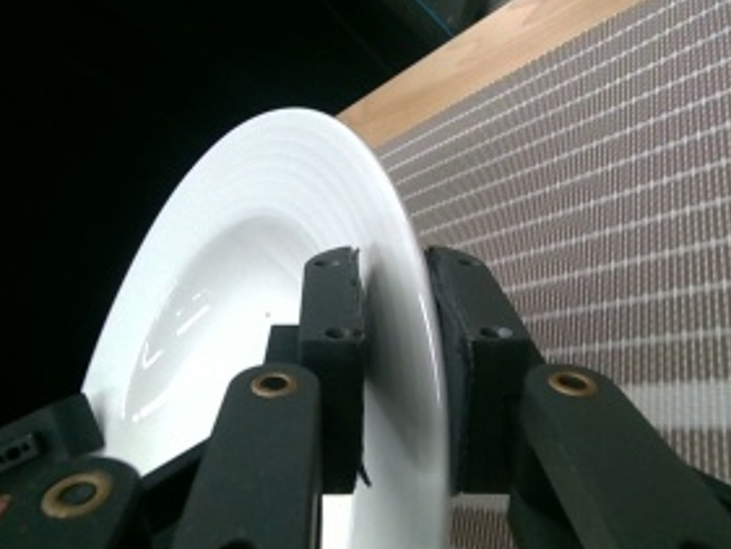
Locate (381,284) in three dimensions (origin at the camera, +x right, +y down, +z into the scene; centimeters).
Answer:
(0.3, 0.2, 9.7)

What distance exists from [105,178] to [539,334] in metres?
1.167

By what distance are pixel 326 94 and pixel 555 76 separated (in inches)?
46.49

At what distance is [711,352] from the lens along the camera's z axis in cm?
13.8

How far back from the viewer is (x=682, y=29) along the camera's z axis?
7.55 inches

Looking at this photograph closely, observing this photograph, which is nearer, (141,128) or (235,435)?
(235,435)

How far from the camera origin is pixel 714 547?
1.91 inches

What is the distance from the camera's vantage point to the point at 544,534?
0.068 metres

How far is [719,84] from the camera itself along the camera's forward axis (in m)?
0.171

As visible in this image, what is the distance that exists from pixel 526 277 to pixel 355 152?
0.097 metres

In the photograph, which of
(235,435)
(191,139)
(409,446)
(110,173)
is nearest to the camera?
(235,435)

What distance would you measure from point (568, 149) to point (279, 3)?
3.799 ft

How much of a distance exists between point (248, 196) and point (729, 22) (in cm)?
16.1

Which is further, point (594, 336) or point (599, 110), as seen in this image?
point (599, 110)

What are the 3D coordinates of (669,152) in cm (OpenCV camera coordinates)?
(9.2, -3.7, 17.3)

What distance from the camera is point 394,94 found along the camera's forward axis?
340 millimetres

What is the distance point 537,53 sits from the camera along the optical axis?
0.249 metres

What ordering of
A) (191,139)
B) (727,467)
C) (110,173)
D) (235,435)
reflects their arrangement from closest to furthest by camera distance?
1. (235,435)
2. (727,467)
3. (110,173)
4. (191,139)

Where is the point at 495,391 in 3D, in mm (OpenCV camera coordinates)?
(17, 16, 77)

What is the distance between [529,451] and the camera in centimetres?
7.1

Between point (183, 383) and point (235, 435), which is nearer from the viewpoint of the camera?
point (235, 435)

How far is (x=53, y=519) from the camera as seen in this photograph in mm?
52
